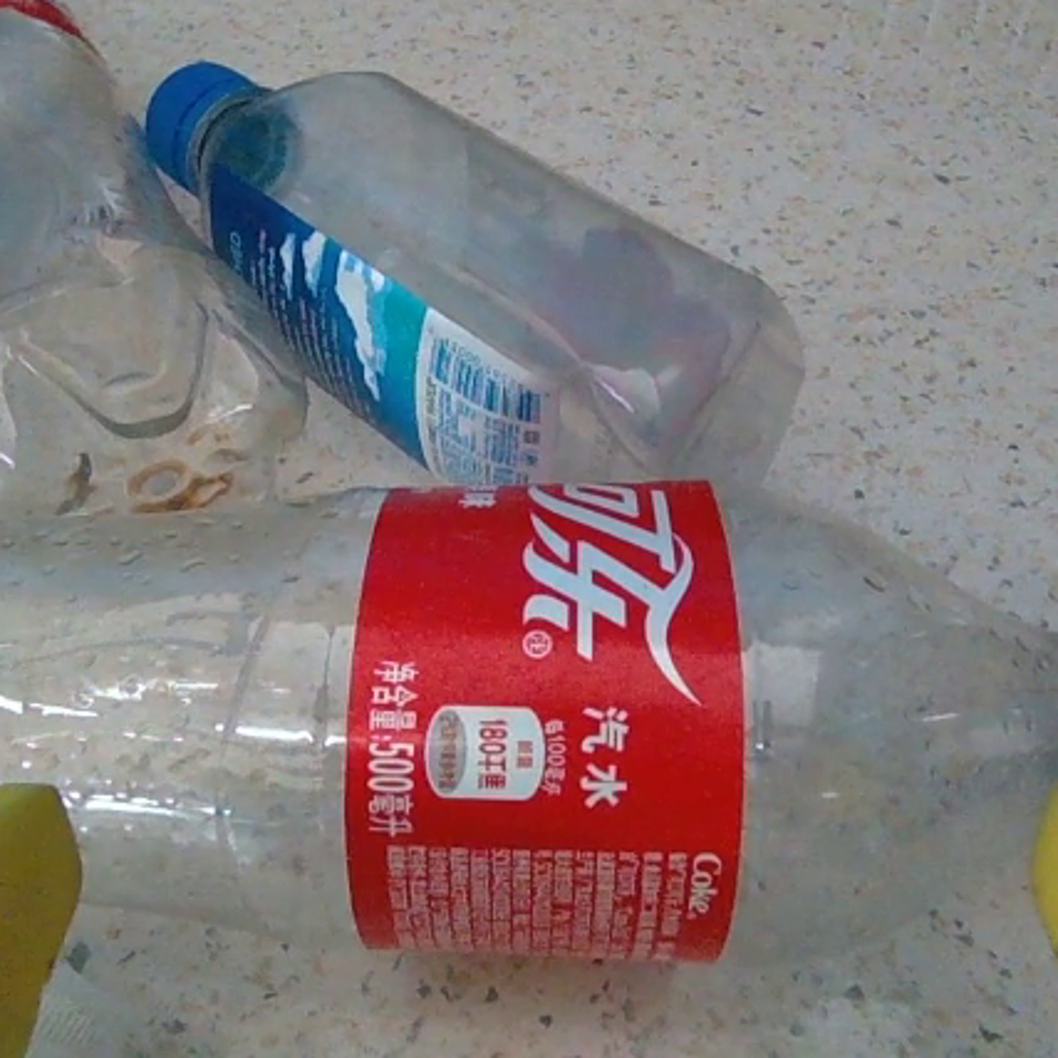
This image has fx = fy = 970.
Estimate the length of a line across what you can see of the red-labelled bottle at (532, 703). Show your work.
Actual size ≈ 5.7 cm
Endpoints: (532, 489), (532, 952)
Size in the image = 952 - 489 = 463 px
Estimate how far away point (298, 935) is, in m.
0.119
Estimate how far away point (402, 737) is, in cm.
10.9
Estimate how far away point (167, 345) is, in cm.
16.5
